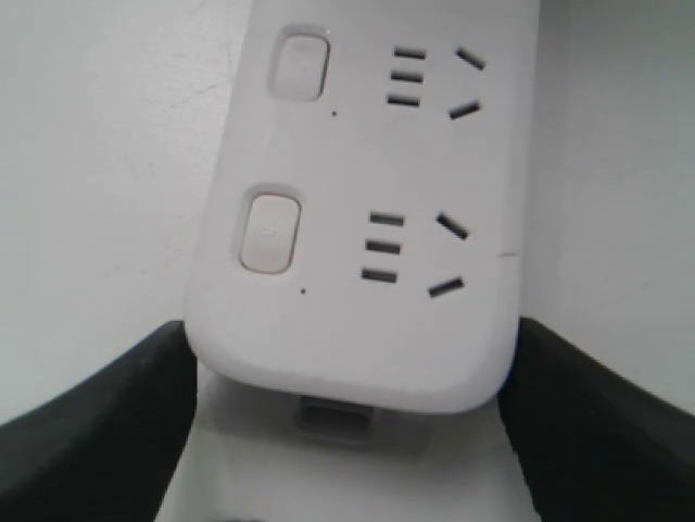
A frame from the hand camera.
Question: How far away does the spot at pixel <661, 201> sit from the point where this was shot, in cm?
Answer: 15 centimetres

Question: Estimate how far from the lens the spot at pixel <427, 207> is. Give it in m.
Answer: 0.11 metres

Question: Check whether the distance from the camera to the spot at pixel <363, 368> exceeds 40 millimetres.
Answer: Yes

